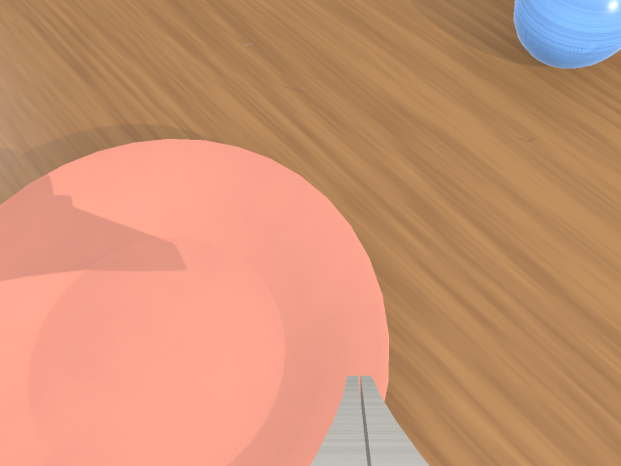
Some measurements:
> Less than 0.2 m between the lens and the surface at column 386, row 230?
No.
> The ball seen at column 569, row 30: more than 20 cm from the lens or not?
Yes.
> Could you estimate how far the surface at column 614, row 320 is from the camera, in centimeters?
Estimated at 21.6 cm.
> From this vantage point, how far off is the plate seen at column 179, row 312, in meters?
Estimated at 0.223 m.
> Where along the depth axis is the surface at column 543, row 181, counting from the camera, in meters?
Somewhere near 0.247 m.
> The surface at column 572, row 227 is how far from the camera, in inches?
Approximately 9.3 in.
